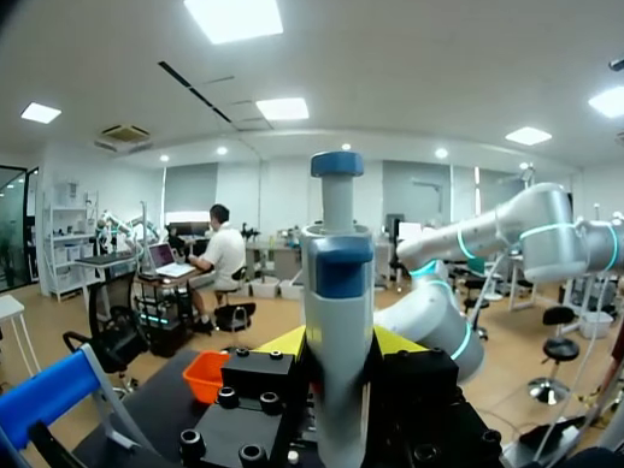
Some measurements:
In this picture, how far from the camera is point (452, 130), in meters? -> Roughly 3.31 meters.
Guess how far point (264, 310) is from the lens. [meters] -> Roughly 3.28 meters.
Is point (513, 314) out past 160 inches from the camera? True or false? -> False.
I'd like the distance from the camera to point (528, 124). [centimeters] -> Roughly 237 centimeters.
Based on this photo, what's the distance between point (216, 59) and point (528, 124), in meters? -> Roughly 3.92 meters.
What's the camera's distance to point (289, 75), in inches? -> Roughly 86 inches.
